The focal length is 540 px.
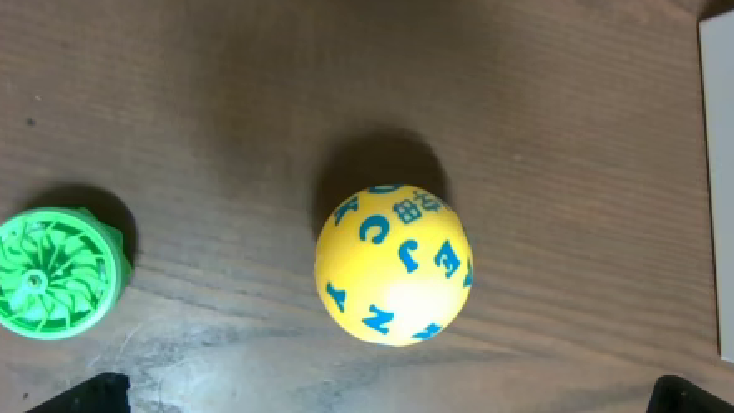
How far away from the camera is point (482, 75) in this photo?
263 millimetres

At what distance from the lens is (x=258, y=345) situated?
251 millimetres

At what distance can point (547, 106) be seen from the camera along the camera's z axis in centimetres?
27.0

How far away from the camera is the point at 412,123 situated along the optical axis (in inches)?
10.16

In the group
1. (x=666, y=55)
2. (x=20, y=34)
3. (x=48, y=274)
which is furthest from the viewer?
(x=666, y=55)

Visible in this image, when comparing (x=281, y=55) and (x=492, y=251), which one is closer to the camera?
(x=281, y=55)

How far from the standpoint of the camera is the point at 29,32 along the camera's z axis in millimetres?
228

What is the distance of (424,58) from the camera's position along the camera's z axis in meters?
0.257

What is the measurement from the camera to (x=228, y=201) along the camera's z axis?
24.5cm

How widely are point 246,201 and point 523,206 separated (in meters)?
0.136

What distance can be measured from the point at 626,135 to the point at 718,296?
0.349 feet

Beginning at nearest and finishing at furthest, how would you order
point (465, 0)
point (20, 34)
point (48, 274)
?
point (48, 274), point (20, 34), point (465, 0)

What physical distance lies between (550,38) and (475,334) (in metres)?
0.153

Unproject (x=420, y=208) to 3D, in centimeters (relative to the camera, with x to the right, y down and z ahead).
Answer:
(2.1, 0.1, 20.5)

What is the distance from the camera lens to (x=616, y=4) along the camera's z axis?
273mm

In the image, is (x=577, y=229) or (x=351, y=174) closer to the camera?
(x=351, y=174)

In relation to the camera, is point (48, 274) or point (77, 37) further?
point (77, 37)

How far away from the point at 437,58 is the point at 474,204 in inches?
2.87

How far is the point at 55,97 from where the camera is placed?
23.1 centimetres

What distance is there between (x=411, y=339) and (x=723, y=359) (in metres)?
0.205

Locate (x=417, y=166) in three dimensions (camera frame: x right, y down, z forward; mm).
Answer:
(24, -19, 260)

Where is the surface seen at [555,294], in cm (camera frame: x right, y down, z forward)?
(9.8, 4.6, 27.6)

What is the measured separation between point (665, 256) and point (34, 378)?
0.314 m
